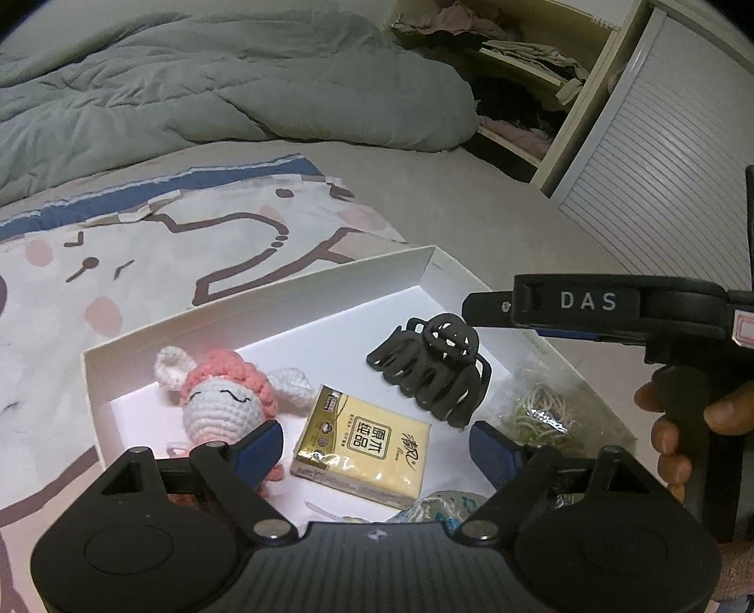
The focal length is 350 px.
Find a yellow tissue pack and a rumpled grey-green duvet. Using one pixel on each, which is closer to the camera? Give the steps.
Yellow tissue pack: at (363, 446), depth ≈ 19.2 cm
Rumpled grey-green duvet: at (212, 90), depth ≈ 43.7 cm
Comparison: 19.2 < 43.7
Answer: yellow tissue pack
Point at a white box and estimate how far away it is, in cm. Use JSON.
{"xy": [264, 302], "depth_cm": 23.4}
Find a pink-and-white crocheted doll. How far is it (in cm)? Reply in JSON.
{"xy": [222, 396], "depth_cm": 16.1}
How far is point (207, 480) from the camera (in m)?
0.076
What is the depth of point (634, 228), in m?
0.727
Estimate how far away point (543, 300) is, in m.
0.122
